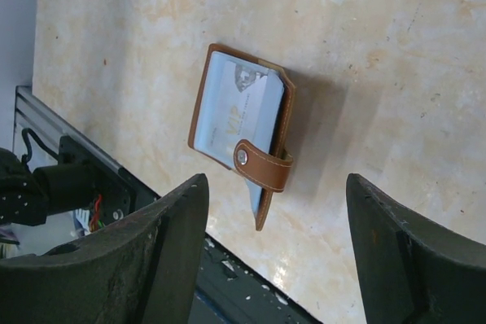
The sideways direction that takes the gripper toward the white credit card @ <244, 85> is left.
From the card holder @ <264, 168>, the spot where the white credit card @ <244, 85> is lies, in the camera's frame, 2.2 centimeters to the left, 6.1 centimeters up and 8.6 centimeters forward.
